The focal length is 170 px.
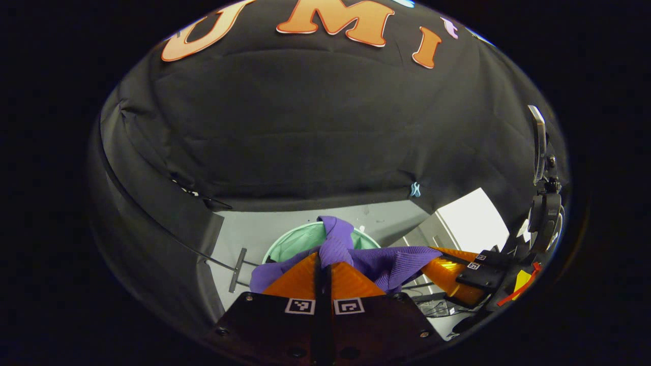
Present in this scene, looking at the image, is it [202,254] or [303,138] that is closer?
[202,254]

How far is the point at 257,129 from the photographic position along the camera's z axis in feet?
1.593

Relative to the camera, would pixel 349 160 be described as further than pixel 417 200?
No

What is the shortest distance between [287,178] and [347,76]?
0.536 meters

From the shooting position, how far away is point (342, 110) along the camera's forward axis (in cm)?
48.4

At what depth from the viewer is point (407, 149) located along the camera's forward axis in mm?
684

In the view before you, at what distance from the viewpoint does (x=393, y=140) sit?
24.63 inches

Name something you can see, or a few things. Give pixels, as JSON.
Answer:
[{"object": "purple garment", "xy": [391, 264]}]

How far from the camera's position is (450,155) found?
72.4 centimetres

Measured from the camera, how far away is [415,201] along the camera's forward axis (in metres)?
1.072

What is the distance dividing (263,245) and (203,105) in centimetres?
74.6

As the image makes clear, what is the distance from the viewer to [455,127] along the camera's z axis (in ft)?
1.897

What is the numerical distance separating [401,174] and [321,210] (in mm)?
521

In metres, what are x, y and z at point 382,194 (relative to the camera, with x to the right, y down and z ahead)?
(0.361, 0.075, 0.976)

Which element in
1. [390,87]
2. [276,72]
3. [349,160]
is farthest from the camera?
[349,160]

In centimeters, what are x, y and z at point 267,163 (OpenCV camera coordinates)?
(-23.7, -9.8, 62.2)

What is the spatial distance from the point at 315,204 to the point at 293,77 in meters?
0.733

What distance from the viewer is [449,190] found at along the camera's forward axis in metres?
0.866
